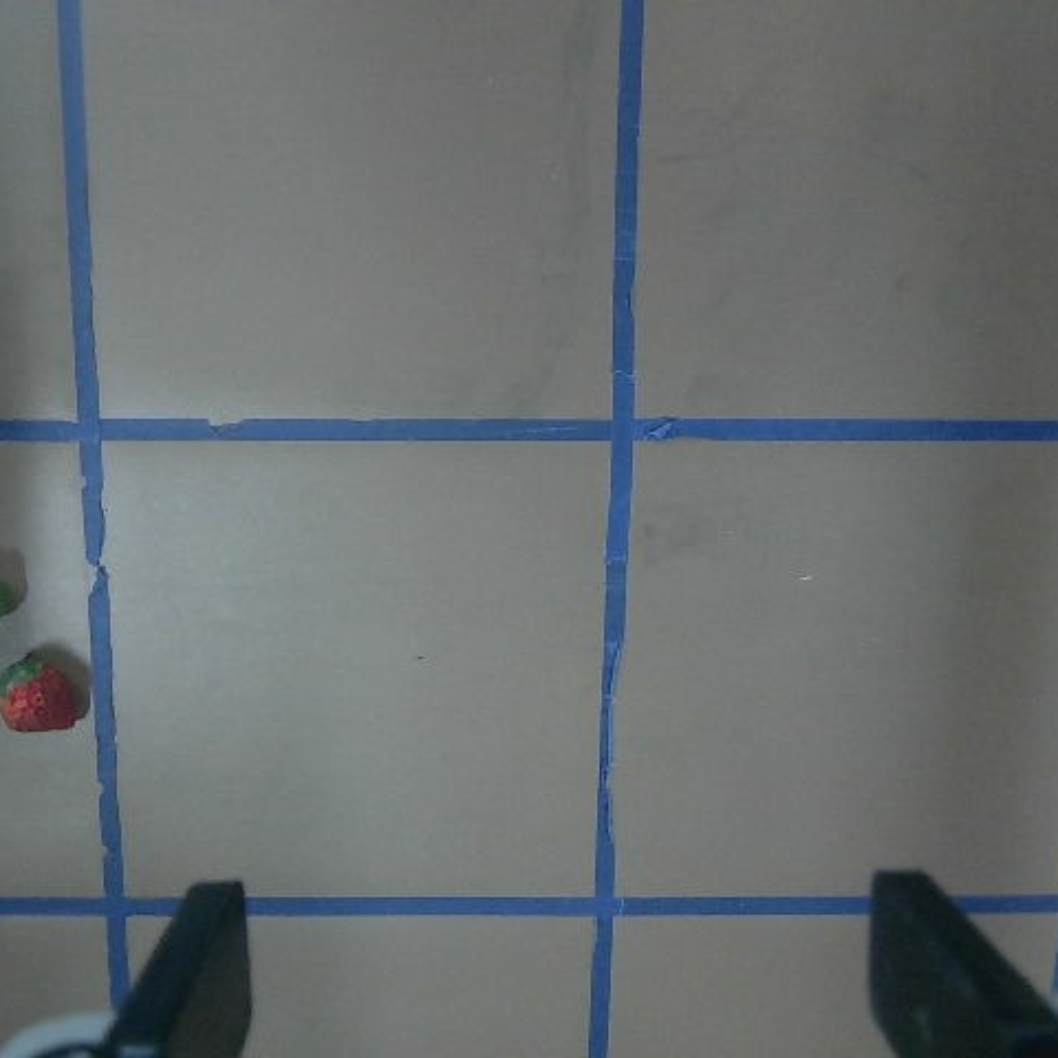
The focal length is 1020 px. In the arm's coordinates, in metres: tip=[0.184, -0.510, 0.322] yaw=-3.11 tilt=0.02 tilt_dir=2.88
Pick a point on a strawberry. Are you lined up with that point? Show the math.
Strawberry: at (34, 695)
Spot straight below the gripper: (496, 581)
Error right in the picture ≈ -0.210 m
Error up in the picture ≈ -0.042 m
Picture right, in the arm's axes = (cos(yaw), sin(yaw)) = (cos(-3.11), sin(-3.11)) = (-1.000, -0.032)
Picture up, in the arm's axes = (-sin(yaw), cos(yaw)) = (0.032, -1.000)
Move = error right × picture right + error up × picture up = -0.210 × (-1.000, -0.032) + (-0.042) × (0.032, -1.000) = (0.209, 0.049) m
New position = tip + move = (0.184, -0.510) + (0.209, 0.049) = (0.393, -0.461) m
Distance to move = √(0.209² + 0.049²) = 0.215 m
Lined up (within 0.02 m)? 0.215 ≥ 0.02, so no
